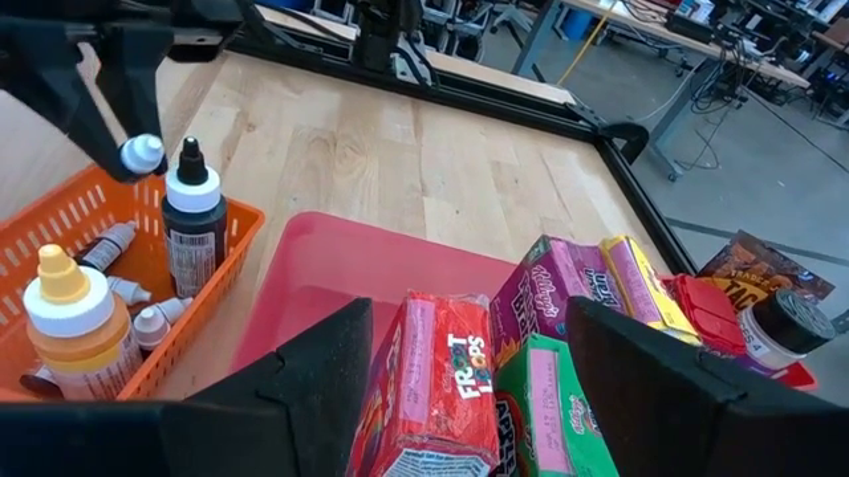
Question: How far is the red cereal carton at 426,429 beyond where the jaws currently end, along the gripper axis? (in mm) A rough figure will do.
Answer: Approximately 26 millimeters.

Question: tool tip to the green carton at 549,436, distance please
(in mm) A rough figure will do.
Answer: 94 millimeters from the fingertips.

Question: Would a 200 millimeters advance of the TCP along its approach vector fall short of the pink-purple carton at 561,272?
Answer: no

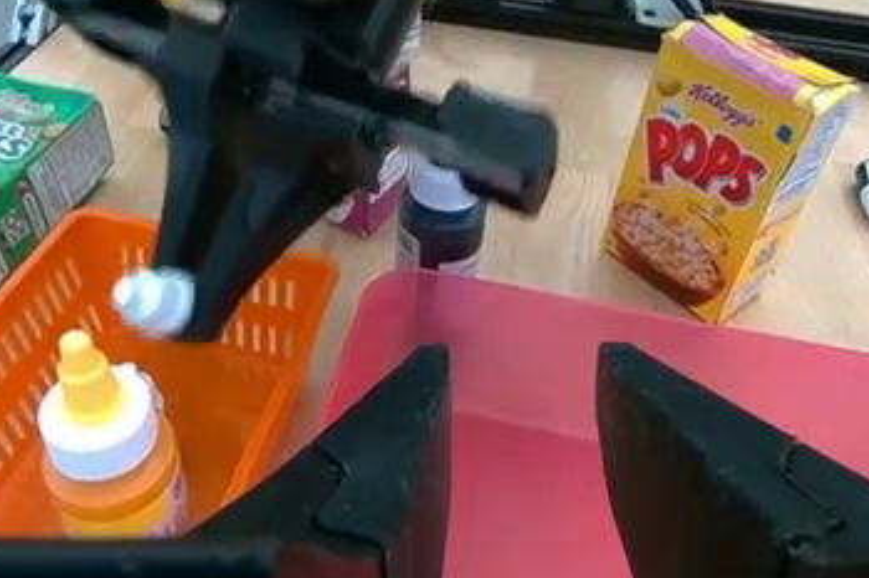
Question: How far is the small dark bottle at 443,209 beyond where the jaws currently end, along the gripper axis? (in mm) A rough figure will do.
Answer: Approximately 187 millimeters.

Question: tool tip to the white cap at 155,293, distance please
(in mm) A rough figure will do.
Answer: 149 millimeters from the fingertips.

